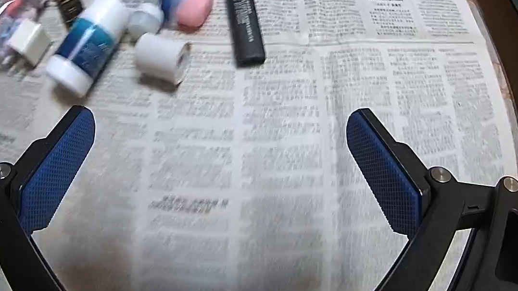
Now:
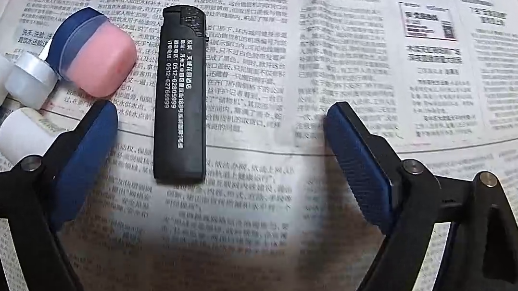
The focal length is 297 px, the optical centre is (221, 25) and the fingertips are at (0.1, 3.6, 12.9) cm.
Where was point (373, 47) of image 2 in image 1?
out of view
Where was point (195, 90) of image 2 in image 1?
[253, 15]
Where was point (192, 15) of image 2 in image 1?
out of view
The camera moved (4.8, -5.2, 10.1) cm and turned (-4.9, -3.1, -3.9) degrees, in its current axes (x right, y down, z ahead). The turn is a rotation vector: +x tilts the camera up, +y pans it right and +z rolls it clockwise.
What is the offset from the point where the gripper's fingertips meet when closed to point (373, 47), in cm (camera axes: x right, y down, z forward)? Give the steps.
Same point in image 1: out of view, so can't triangulate
Depth ≈ 13.5 cm
Right of the camera ≈ 7.6 cm
Down from the camera ≈ 1.1 cm
Offset = (right, down, depth) - fingertips = (7.6, 1.1, 13.5) - (0.1, 3.6, 12.9) = (7.5, -2.5, 0.6) cm
If I closed now, would that point be between the fingertips? no
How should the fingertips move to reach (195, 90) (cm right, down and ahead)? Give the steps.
Same point in image 1: (253, 15)
Lens distortion: small
With the camera's turn undone = (253, 15) rotated by (4.9, 3.1, 3.9) degrees = (271, -8)
Parallax in y = -8 - 90 = -98 px
Pixels from centre = -8 - 25 = -33 px
Depth = (focal length × move down - pixels from centre × move ahead) / parallax = (297 × (-5.2) - (-33) × 10.1) / (-98) = (-1544.4 - (-333.3)) / (-98) = -1211.1 / (-98) = 12.4 cm
Right of the camera = (x - centre x) × depth / focal length = (195 - 221) × 12.4 / 297 = -1.1 cm
Down from the camera = (y - centre y) × depth / focal length = (90 - 25) × 12.4 / 297 = 2.7 cm
Offset = (right, down, depth) - fingertips = (-1.1, 2.7, 12.4) - (0.1, 3.6, 12.9) = (-1.2, -0.9, -0.5) cm
If I closed now, would that point be between the fingertips? maybe
